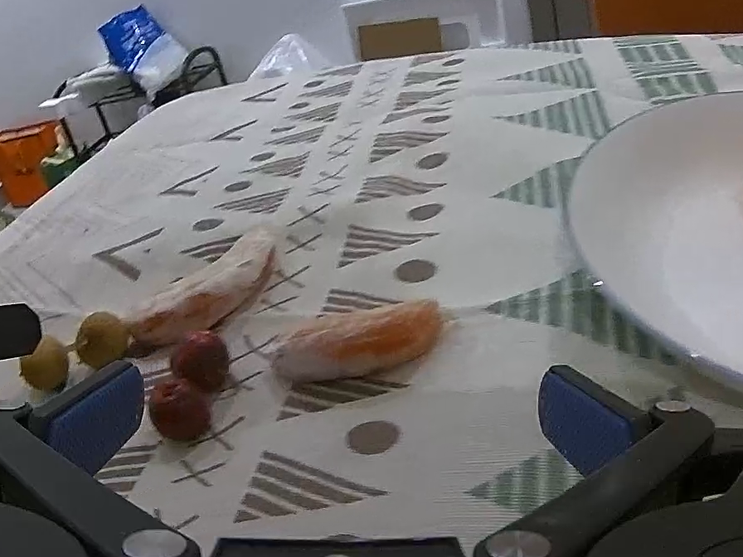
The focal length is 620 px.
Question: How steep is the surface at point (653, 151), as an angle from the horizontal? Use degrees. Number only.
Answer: 40

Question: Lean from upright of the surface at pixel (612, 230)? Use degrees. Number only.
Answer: 45

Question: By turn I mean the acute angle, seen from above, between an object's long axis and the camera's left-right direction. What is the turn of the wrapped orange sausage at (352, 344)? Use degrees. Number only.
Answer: 7

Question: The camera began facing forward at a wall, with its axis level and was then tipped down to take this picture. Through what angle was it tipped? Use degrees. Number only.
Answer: 37

